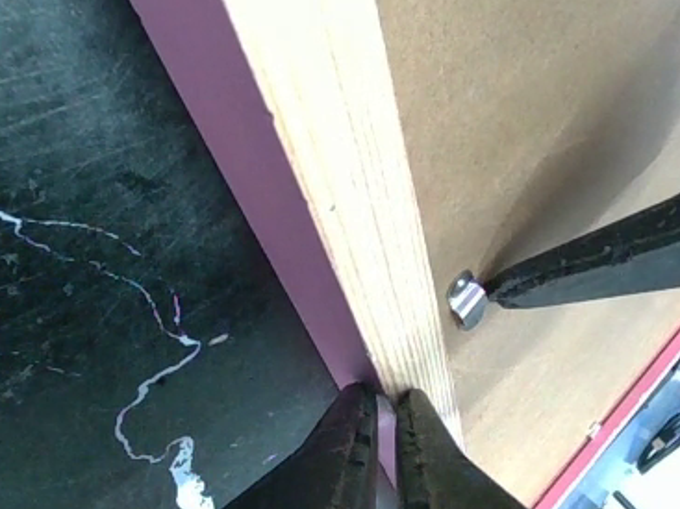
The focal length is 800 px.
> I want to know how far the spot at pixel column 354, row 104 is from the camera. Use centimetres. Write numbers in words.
Nine centimetres
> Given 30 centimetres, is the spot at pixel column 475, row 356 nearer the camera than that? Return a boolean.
True
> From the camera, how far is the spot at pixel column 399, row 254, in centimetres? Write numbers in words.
Eleven centimetres
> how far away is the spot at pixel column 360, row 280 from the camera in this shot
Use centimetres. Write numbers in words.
Eleven centimetres
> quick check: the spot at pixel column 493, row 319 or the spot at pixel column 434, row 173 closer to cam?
The spot at pixel column 434, row 173
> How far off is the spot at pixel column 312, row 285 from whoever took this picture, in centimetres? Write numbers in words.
Twelve centimetres
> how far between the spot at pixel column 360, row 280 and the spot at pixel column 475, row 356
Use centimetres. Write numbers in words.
Nine centimetres
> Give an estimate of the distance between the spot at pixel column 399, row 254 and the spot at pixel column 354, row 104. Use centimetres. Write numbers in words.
Three centimetres
